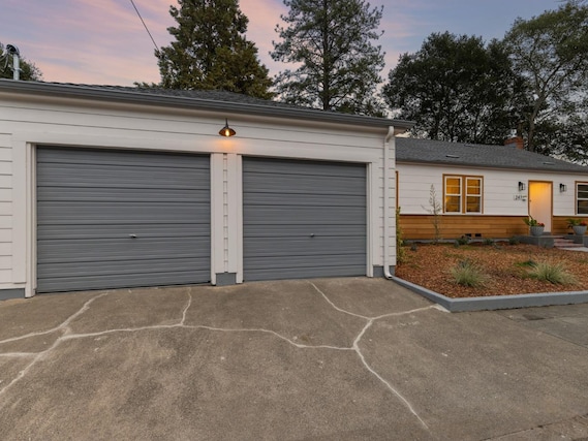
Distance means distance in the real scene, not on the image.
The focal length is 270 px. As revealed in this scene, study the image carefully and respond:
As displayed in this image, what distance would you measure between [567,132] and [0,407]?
96.9 feet

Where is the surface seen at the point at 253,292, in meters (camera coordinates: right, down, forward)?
(-0.62, 1.12, 4.20)

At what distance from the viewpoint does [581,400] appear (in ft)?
7.03

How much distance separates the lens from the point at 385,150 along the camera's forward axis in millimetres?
5171

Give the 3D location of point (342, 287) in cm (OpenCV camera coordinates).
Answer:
(82, 113, 458)

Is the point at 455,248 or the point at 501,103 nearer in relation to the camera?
the point at 455,248

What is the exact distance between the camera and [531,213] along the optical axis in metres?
11.5

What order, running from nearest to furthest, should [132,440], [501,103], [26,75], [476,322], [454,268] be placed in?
[132,440] → [476,322] → [454,268] → [26,75] → [501,103]

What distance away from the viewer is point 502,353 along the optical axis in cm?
282

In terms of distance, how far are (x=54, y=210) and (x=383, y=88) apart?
24575mm

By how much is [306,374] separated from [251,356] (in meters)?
0.57

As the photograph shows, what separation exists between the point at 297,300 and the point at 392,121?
143 inches

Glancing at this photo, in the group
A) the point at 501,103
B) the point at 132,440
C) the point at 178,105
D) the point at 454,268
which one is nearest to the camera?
the point at 132,440

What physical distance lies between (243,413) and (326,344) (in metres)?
1.20

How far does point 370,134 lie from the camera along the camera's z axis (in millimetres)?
5132

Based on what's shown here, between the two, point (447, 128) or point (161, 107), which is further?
point (447, 128)

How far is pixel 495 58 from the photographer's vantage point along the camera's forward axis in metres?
20.7

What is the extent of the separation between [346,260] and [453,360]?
260cm

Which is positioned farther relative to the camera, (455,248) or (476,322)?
(455,248)

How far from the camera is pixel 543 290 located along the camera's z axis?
14.8 ft

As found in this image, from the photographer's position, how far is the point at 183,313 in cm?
349

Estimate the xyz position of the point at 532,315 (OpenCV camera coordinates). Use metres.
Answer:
(3.43, 1.36, 3.85)

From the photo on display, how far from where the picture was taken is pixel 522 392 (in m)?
2.22
